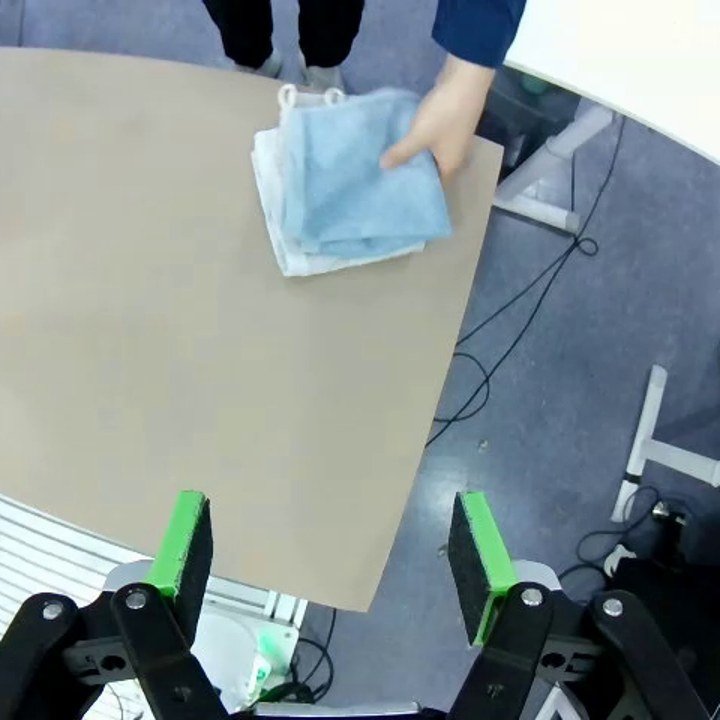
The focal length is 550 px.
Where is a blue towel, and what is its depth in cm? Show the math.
Position in the image: (348, 209)
Edge pixels: (284, 192), (434, 162)
Span in pixels = sqrt((434 - 284)^2 + (192 - 162)^2) = 153 px
Actual span ≈ 15.8 cm
Depth = focal length * actual span / span in pixels = 550 * 15.8 / 153 = 56.8 cm
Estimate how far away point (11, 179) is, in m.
0.607
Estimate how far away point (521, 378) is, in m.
1.503
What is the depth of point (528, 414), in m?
1.508
